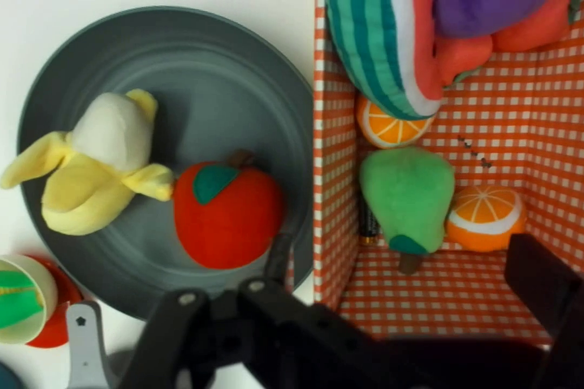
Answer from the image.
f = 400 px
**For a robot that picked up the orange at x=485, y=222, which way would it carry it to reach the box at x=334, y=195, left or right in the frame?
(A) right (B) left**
(B)

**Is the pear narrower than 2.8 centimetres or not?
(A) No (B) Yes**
(A)

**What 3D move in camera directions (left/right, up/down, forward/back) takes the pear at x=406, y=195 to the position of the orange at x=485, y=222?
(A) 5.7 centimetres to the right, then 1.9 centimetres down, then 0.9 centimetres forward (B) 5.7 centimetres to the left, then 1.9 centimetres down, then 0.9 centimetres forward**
(A)

